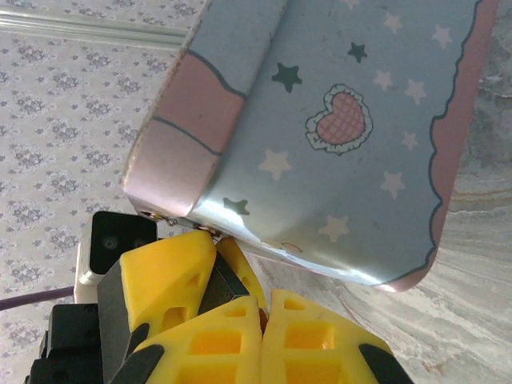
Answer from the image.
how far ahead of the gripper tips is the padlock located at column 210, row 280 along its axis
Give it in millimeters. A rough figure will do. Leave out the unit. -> 25
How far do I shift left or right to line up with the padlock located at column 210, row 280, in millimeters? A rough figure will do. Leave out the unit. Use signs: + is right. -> -19
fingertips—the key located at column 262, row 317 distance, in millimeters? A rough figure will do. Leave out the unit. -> 18
